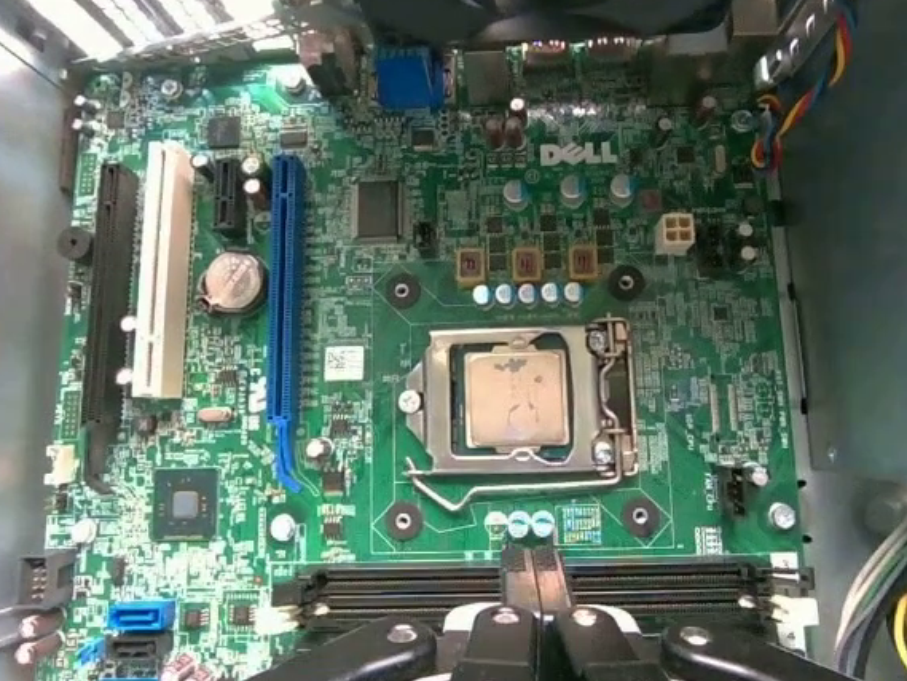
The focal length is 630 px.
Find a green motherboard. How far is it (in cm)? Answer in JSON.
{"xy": [466, 265], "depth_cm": 20.5}
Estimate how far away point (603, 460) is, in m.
0.199
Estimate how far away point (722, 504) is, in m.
0.194
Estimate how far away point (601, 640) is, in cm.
10.2
